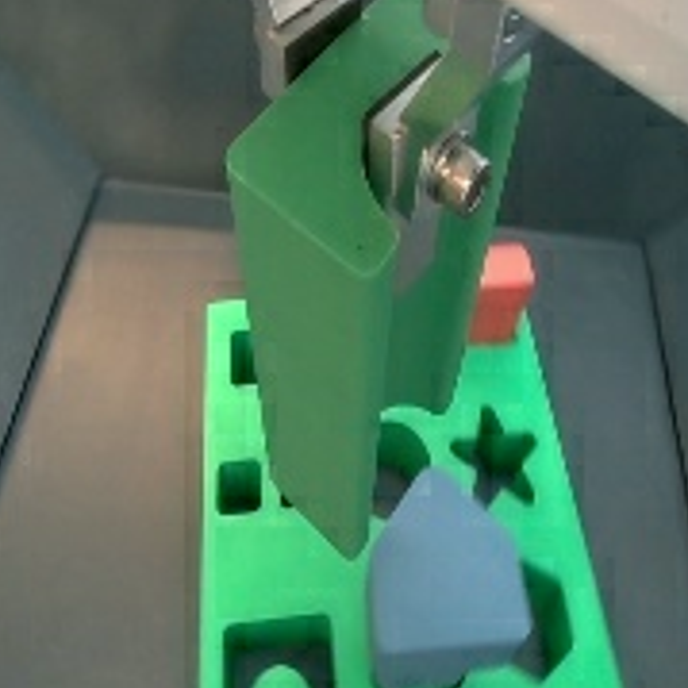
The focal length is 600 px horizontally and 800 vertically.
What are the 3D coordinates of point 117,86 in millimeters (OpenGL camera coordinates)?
(-193, 165, -503)

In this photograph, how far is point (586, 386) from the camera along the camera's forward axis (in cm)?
46.8

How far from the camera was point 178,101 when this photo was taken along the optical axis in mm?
505

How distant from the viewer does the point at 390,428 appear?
40.2 cm

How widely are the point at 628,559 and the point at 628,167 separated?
0.778 feet

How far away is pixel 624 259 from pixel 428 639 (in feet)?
1.249

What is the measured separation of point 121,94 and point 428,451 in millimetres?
345

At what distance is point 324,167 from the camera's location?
0.120 m

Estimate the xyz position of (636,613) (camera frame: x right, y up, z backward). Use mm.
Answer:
(191, -132, -396)

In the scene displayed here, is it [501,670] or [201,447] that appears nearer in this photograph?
[501,670]

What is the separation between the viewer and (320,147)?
0.122m

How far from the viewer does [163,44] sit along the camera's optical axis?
1.580 feet

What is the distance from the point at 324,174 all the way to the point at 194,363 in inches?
14.50

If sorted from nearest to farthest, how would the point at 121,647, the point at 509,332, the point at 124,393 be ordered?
the point at 121,647
the point at 509,332
the point at 124,393

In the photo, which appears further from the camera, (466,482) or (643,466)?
(643,466)

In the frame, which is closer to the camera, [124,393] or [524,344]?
[524,344]

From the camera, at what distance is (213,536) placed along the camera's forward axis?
14.14 inches

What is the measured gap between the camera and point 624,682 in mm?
378

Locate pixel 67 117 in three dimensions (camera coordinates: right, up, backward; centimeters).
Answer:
(-24.5, 15.1, -52.0)

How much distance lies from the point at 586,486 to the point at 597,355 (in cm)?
8.9

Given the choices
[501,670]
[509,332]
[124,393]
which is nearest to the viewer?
[501,670]

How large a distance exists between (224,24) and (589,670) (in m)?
0.421

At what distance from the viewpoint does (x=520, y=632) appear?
9.54 inches
